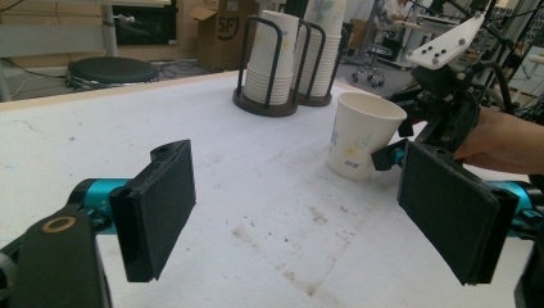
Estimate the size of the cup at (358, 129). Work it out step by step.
Real size ≈ 9.9 cm
Opposite edges: (333, 170), (378, 98)
Apparent size = √((378 − 333)² + (170 − 98)²) = 85 px
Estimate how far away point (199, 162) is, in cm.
29.2
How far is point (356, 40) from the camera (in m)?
3.863
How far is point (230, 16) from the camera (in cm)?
248.0
